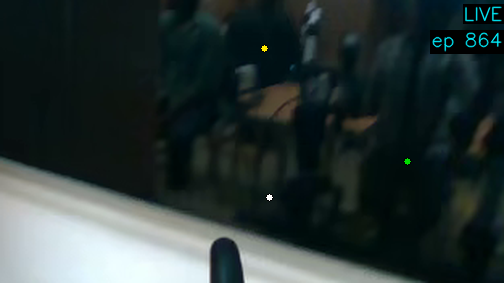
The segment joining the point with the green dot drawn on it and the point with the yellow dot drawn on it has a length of 343 mm.
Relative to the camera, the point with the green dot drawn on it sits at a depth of 910 mm.
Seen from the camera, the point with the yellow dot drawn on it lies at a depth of 1026 mm.
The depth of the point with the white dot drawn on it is 1041 mm.
